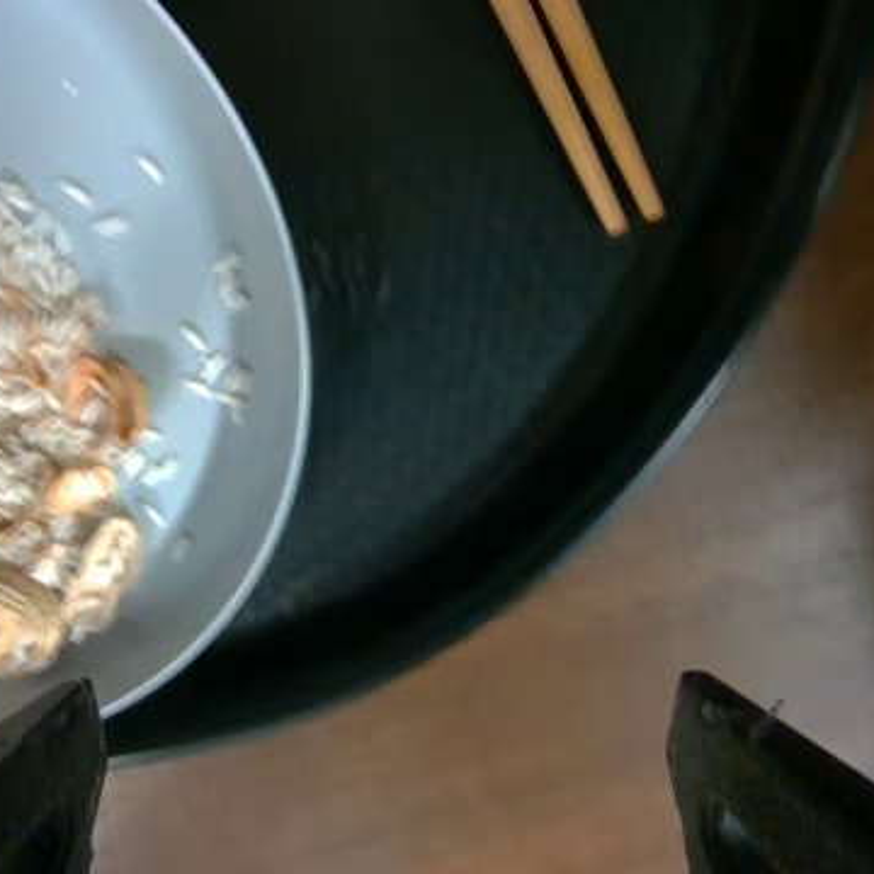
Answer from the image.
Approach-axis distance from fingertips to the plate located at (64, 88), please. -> approximately 0.098 meters
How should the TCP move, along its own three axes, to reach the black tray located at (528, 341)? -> 0.030 meters to the right, 0.015 meters up, 0.095 meters forward
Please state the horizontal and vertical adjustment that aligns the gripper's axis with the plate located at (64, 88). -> 0.064 meters to the left, 0.066 meters up
